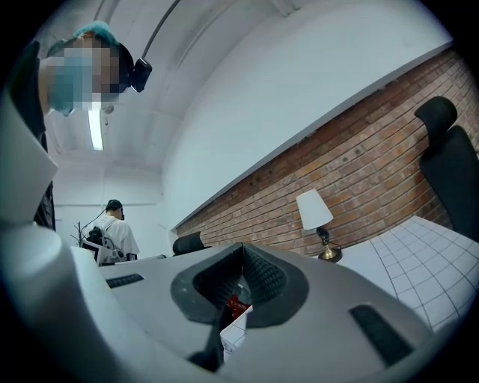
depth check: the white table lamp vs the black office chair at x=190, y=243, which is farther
the black office chair
